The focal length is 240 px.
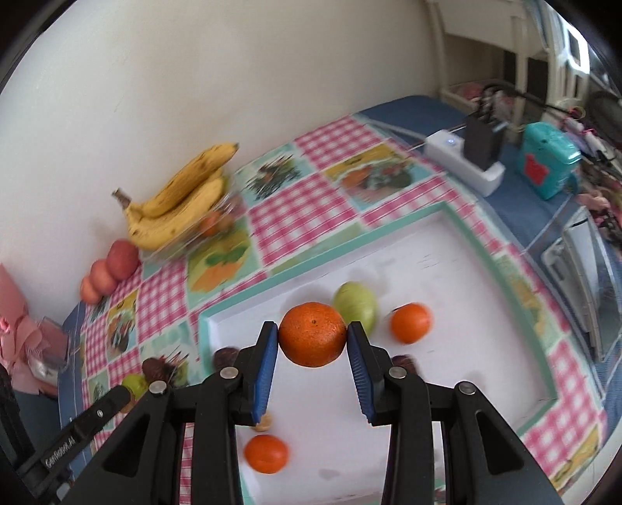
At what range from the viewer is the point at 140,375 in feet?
0.79

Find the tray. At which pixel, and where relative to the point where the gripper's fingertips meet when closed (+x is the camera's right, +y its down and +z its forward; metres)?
[446, 272], offset (0.132, -0.032, 0.075)

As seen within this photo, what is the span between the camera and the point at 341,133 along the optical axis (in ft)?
1.21

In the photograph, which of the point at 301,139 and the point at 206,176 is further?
the point at 301,139

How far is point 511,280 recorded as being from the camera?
0.18 metres

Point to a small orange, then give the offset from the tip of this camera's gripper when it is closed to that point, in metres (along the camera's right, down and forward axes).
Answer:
(411, 322), offset (0.076, 0.006, 0.038)

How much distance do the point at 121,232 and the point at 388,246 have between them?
518 millimetres

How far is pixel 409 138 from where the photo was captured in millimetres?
318

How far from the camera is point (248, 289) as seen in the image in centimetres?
23.3

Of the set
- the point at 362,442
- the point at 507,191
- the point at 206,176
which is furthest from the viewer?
the point at 206,176

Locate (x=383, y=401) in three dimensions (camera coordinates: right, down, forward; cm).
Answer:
(2.4, 4.4, 6.6)

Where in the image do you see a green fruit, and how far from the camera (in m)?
(358, 303), 0.184 m

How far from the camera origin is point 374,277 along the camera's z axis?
0.23m

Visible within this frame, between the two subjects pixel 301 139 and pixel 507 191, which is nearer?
pixel 507 191

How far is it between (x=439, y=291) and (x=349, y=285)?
3.48 inches

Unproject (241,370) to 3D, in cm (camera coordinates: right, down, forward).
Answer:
(-2.5, 3.8, 7.8)

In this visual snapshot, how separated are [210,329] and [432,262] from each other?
0.24 metres

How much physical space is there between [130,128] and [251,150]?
239 millimetres

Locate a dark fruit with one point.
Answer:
(404, 362)

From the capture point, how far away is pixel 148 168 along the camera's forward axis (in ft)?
1.11

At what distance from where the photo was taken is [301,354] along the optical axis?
112 mm
